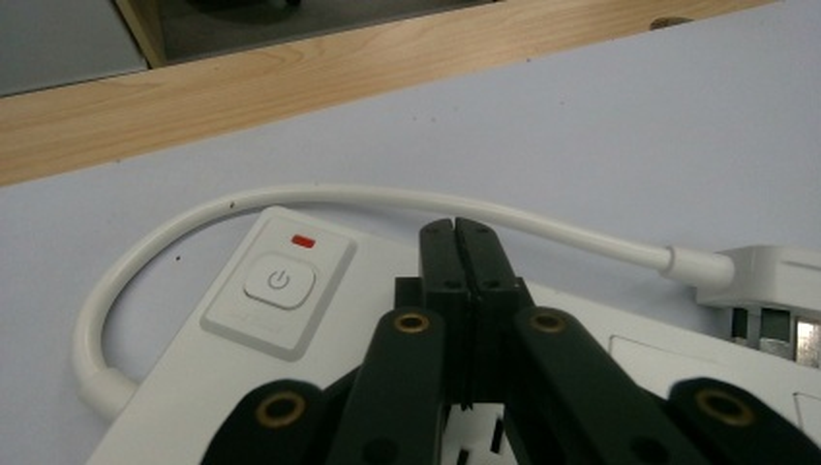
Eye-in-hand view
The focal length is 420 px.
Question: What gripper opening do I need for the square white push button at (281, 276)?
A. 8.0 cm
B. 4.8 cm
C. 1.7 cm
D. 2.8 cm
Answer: C

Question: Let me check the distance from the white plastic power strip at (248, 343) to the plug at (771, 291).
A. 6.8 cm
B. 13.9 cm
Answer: B

